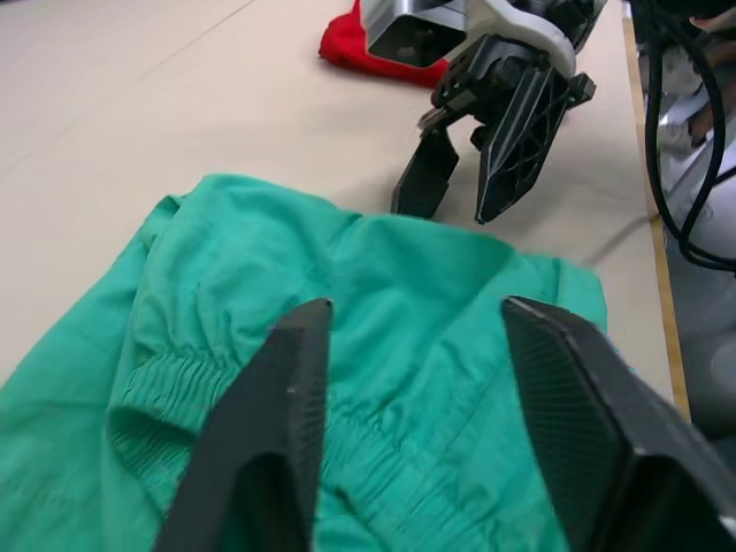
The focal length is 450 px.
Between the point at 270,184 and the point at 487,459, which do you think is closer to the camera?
the point at 487,459

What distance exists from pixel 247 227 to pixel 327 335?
0.151 meters

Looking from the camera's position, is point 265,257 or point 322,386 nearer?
point 322,386

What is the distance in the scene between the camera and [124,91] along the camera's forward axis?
34.5cm

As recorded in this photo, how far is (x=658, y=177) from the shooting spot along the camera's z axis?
291 mm

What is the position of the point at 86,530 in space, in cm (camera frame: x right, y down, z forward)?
(-9.3, 8.5, 14.8)

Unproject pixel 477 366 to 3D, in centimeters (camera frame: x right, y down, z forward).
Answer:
(4.4, 3.7, 18.3)

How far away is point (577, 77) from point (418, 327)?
0.141 meters

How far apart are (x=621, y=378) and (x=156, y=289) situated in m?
0.176

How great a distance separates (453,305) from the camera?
0.687 ft

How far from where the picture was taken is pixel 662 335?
0.222 meters

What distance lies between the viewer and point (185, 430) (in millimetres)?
157

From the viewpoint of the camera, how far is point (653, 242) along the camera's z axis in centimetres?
26.6

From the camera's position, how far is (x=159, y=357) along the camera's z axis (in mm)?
169

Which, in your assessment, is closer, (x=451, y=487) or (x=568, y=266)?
(x=451, y=487)

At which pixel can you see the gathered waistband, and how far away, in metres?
[160,391], 0.159 metres

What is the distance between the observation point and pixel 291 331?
76 mm

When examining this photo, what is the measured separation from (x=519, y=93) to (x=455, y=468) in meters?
0.156
